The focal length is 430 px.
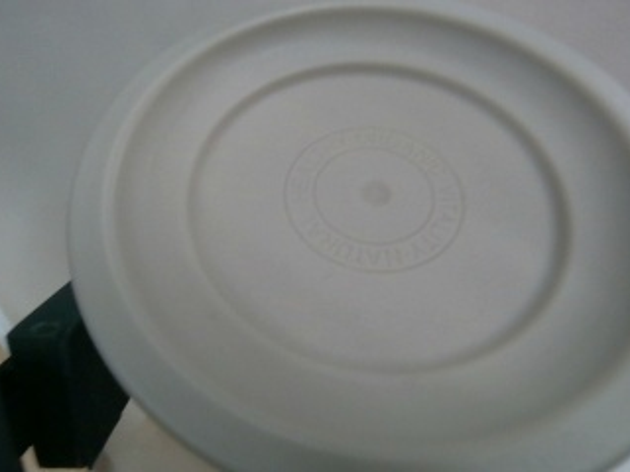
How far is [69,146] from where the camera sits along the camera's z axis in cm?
11.3

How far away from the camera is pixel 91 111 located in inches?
4.43

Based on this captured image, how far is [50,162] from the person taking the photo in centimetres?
11.0

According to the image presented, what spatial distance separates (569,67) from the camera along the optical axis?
88 millimetres

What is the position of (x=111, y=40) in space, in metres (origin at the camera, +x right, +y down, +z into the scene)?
(-0.052, -0.050, 0.108)

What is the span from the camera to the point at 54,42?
0.318 feet

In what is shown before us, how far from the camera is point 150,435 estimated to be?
102 mm

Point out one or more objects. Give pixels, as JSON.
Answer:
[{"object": "round off-white plate", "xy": [375, 227]}]

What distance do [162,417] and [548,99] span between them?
0.092m

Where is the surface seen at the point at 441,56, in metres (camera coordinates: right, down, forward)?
(0.028, -0.039, 0.093)

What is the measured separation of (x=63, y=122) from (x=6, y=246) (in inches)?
1.35

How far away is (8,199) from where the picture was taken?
10.4 centimetres

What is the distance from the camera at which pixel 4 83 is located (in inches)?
3.65
